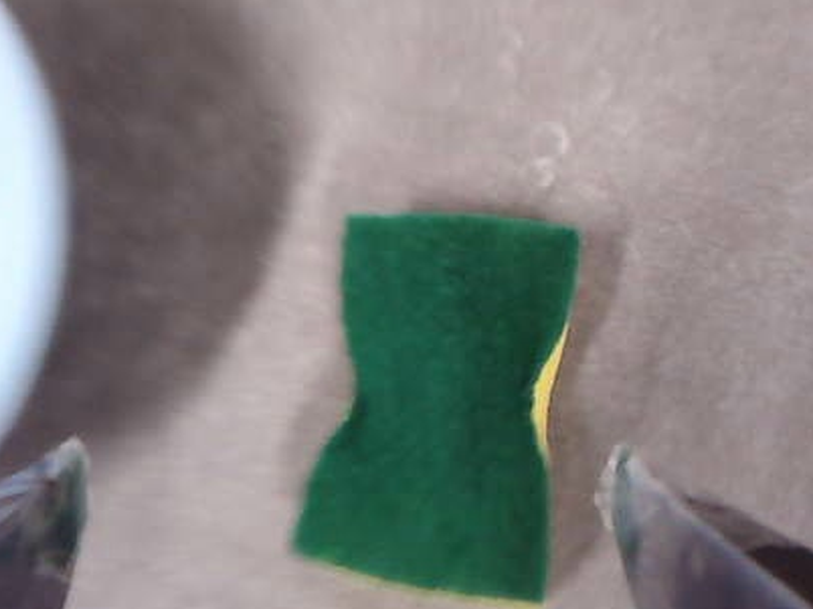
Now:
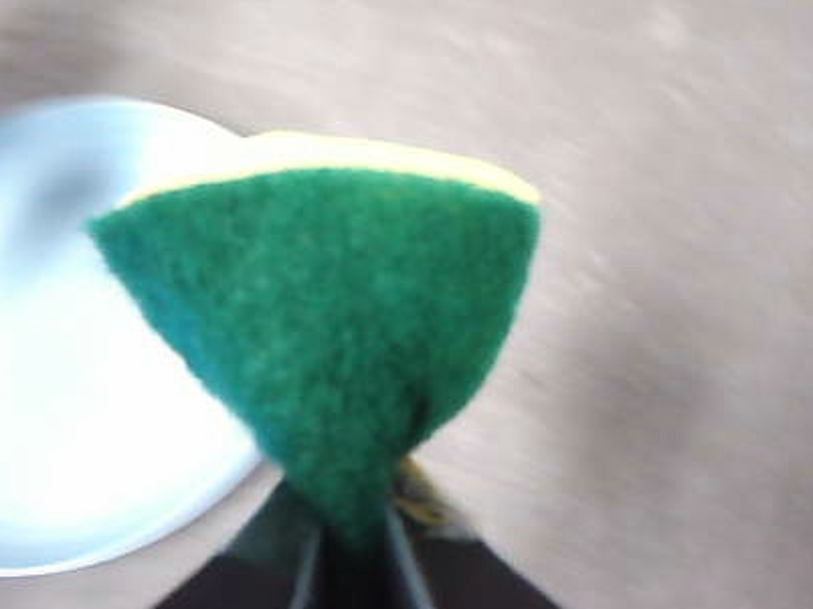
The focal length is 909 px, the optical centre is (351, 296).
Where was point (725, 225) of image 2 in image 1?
[719, 73]
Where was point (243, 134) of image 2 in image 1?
hidden
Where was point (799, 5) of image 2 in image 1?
out of view
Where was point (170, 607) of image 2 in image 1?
on the gripper
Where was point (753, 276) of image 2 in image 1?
[751, 140]
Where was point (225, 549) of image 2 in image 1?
on the gripper
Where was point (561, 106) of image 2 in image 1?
out of view
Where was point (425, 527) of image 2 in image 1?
on the gripper
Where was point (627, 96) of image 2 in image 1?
out of view
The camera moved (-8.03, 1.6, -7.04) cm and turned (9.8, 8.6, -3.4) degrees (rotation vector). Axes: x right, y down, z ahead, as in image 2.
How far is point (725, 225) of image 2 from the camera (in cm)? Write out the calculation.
Match in image 1: (719, 73)
Lens distortion: small
With the camera's turn undone = (719, 73) rotated by (-9.8, -8.6, 3.4) degrees = (568, 256)
Shift in x = 568 − 725 = -157 px
Pixels from centre = 568 − 351 = 217 px
Depth = (focal length × move right − pixels from centre × move ahead) / shift = (909 × (-8.03) − 217 × (-7.04)) / (-157) = (-7299.27 − (-1527.68)) / (-157) = -5771.59 / (-157) = 36.8 cm
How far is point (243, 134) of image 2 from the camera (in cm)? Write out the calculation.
Match in image 1: hidden, so can't triangulate
Depth ≈ 41.1 cm
